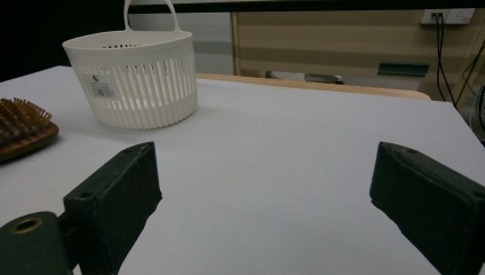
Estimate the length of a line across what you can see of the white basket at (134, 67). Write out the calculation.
Real span: about 13.8 cm
Opposite edges: (85, 91), (191, 43)
Span in pixels = sqrt((191 - 85)^2 + (91 - 43)^2) = 116 px
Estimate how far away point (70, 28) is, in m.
1.367
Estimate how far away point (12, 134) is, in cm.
27.1
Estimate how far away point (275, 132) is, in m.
0.291
